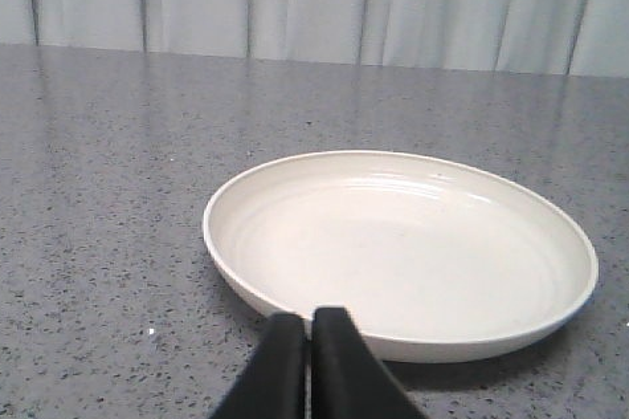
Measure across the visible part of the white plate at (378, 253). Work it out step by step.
True size ≈ 18.3 cm
Edge pixels: (203, 224), (593, 289)
Apparent size = sqrt((593 - 203)^2 + (289 - 224)^2) = 395 px
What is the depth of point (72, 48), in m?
0.757
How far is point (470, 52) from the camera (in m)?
0.767
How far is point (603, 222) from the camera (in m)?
0.418
